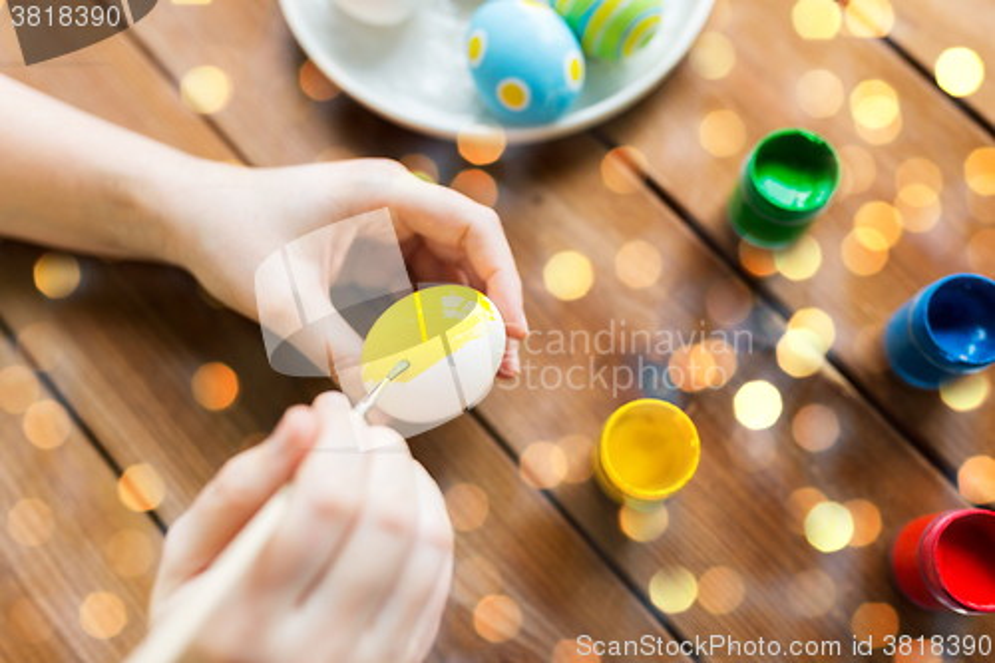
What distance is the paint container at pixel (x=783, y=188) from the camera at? 276mm
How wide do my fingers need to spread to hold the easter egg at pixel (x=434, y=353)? 45mm
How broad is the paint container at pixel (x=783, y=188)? 32mm
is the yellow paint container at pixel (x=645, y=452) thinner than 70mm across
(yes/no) yes
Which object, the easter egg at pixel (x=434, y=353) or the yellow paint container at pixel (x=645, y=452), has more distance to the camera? the yellow paint container
